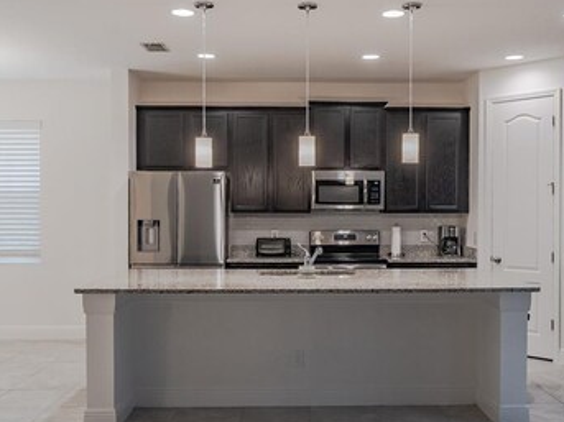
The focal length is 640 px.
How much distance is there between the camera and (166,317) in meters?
4.45

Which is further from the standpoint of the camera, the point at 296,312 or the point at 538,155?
the point at 538,155

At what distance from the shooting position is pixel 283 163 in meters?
6.61

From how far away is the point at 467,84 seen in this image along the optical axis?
22.0ft

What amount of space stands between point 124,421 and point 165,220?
2.42 meters

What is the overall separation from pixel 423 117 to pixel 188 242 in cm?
268

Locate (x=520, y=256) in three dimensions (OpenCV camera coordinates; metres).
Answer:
(2.23, 0.43, 5.92)

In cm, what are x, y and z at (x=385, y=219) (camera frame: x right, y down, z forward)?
(111, 9, 686)

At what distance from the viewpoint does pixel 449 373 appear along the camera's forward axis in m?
4.46

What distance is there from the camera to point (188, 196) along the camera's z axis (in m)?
6.23

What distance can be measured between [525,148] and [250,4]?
3079 millimetres

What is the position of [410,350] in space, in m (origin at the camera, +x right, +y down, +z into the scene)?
(0.90, 0.98, 4.46)

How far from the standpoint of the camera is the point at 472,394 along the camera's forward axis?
4.44m

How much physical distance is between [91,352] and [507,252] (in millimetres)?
3898

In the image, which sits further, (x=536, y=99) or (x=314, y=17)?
(x=536, y=99)

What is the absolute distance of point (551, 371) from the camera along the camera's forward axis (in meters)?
5.34

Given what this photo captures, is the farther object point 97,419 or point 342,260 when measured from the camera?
point 342,260

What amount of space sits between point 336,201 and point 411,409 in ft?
8.76

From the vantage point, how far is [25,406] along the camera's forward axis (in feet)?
15.1

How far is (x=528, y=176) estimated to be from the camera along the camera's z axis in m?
5.90

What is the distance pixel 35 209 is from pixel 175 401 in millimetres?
3481
